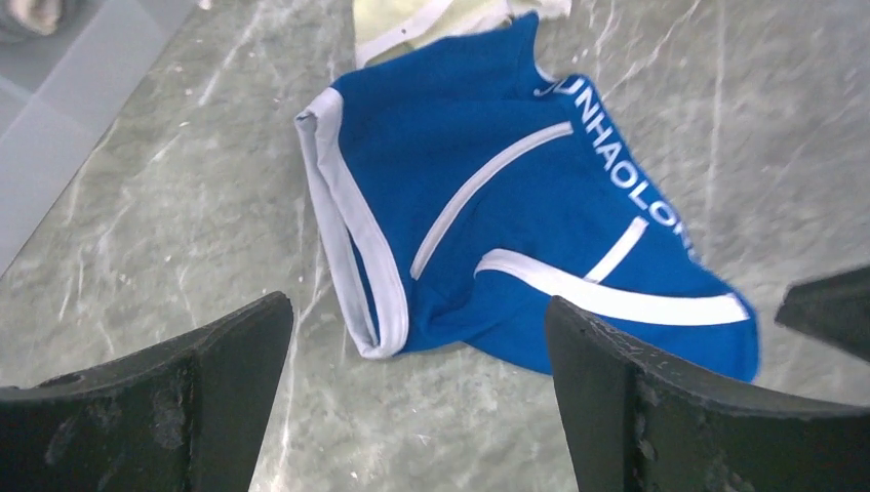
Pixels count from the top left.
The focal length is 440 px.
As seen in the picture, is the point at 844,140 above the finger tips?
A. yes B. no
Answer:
A. yes
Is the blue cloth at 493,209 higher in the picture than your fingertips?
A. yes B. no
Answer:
A. yes
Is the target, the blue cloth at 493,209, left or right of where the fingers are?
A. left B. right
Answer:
B. right
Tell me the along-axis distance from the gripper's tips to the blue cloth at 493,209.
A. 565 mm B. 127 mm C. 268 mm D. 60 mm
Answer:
B. 127 mm
